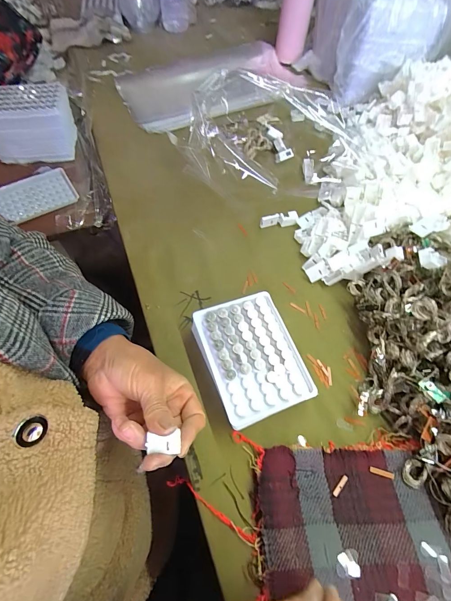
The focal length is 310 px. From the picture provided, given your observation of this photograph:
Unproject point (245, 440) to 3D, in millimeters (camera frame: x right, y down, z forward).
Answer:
(21, 143, 314)

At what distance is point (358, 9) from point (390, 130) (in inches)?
7.72

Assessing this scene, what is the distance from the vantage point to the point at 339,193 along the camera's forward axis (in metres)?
0.473

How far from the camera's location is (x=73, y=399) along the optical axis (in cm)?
27.0

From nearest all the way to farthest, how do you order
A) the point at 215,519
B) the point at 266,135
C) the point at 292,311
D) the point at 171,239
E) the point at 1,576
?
the point at 1,576, the point at 215,519, the point at 292,311, the point at 171,239, the point at 266,135

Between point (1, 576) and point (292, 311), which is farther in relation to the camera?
point (292, 311)

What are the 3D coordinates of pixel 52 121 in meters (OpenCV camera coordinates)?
(-0.302, -0.313, 0.557)

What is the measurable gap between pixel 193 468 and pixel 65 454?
12.2 centimetres

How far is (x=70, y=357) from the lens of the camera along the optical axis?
0.989ft

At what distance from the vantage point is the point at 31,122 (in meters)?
0.551

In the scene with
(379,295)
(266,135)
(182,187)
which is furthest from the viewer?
(266,135)

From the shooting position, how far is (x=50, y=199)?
542mm

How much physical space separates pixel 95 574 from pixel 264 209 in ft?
1.570

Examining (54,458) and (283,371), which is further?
(283,371)

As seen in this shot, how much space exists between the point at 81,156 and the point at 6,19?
0.345 meters

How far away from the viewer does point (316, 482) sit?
0.285 meters

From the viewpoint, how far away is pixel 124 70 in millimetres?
716

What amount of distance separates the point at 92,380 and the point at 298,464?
0.690ft

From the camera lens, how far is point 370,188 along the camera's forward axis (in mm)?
458

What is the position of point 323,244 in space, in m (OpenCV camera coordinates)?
(0.132, -0.075, 0.419)

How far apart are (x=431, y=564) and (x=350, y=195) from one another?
42.7cm

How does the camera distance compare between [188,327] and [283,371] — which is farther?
[188,327]

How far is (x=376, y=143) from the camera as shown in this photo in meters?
0.533
